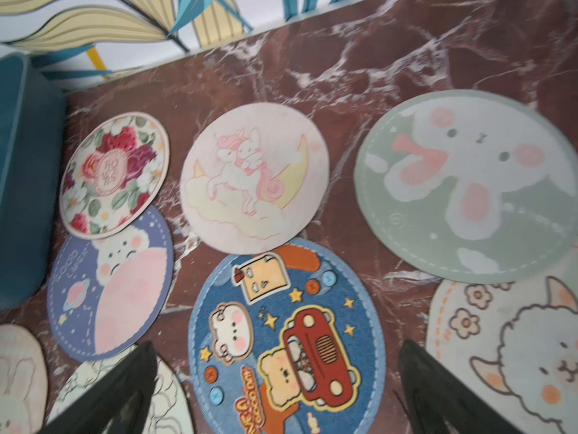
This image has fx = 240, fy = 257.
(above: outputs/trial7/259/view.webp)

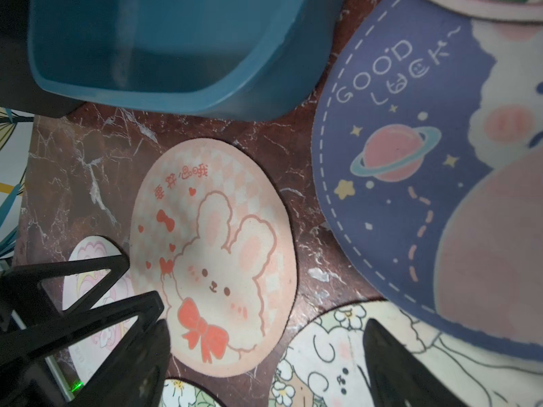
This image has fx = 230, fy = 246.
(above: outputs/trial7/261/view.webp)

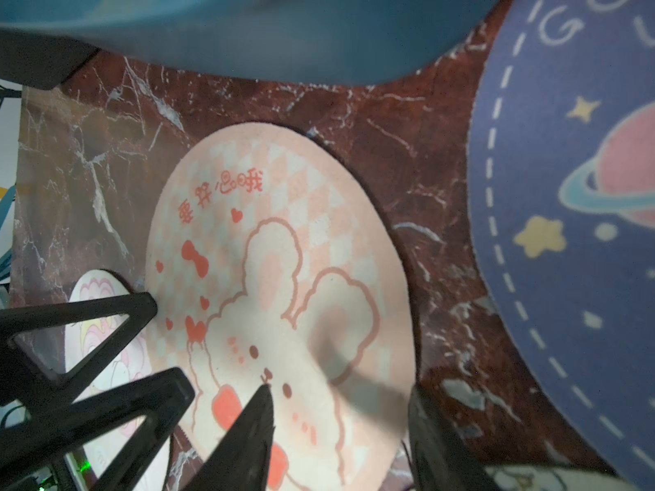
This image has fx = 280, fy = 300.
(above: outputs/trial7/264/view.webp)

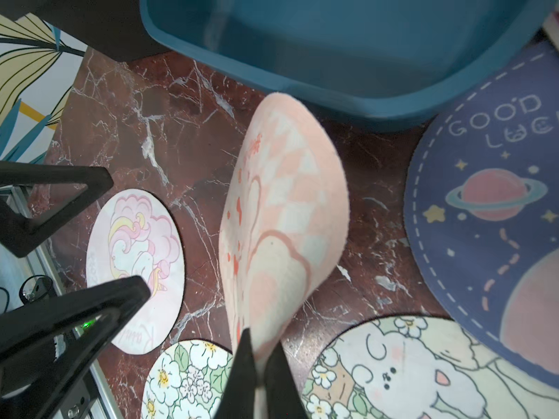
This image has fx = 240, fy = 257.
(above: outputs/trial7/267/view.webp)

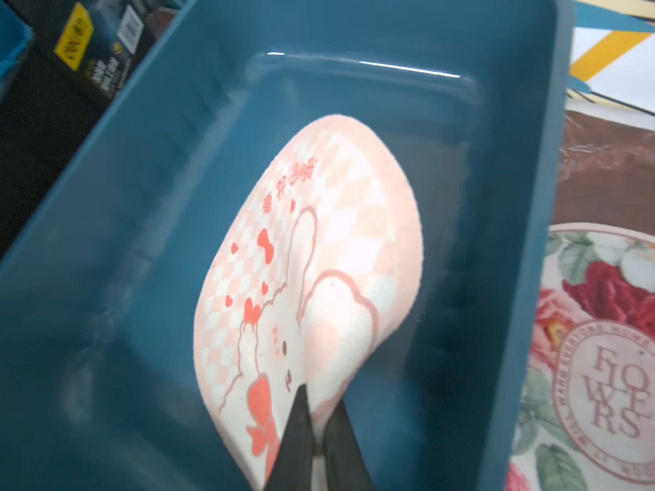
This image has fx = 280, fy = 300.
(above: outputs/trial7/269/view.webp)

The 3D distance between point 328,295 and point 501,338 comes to 6.7 centimetres.
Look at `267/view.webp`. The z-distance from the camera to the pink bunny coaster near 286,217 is 8.5 centimetres.
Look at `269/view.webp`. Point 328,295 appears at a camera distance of 8.6 centimetres.
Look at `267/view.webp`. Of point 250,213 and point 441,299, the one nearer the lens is point 250,213.
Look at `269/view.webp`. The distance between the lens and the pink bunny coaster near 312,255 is 9.7 centimetres.
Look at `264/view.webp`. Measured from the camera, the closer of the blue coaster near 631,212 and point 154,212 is the blue coaster near 631,212.
